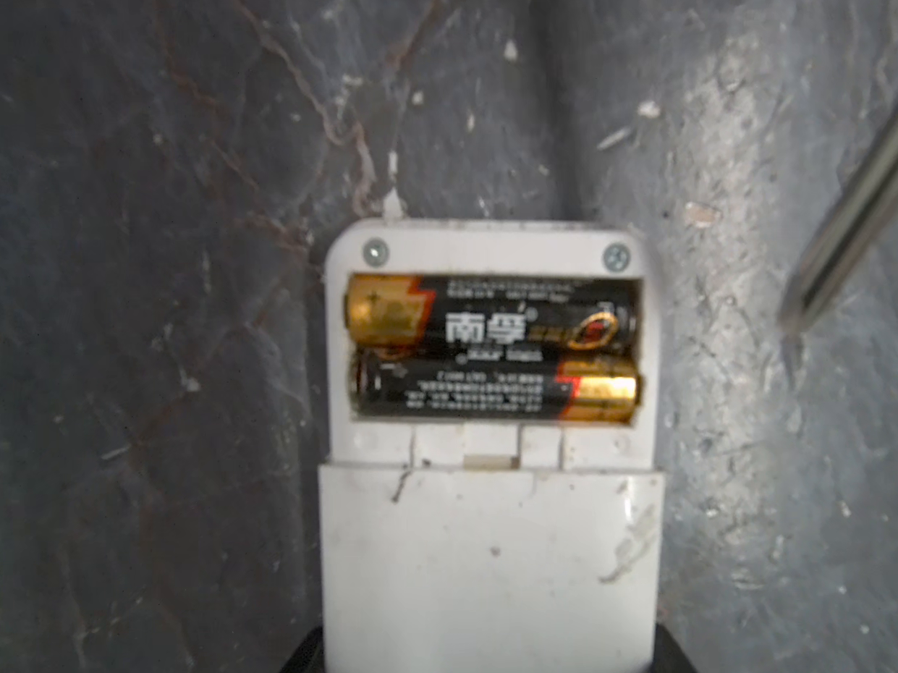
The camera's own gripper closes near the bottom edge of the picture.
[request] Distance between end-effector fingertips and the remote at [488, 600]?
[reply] approximately 0.03 meters
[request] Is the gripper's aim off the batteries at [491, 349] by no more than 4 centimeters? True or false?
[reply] false
